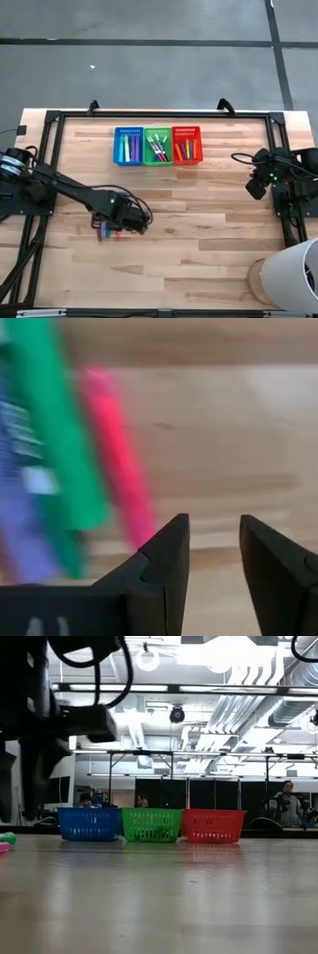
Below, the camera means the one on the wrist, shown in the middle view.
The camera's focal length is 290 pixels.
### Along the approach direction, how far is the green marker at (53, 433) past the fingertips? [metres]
0.013 meters.

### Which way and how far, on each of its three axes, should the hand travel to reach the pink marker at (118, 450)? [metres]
0.042 meters left, 0.025 meters up and 0.022 meters forward.

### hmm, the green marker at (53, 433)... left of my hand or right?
Left.

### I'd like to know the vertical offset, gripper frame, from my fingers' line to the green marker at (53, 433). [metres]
0.035 meters up.

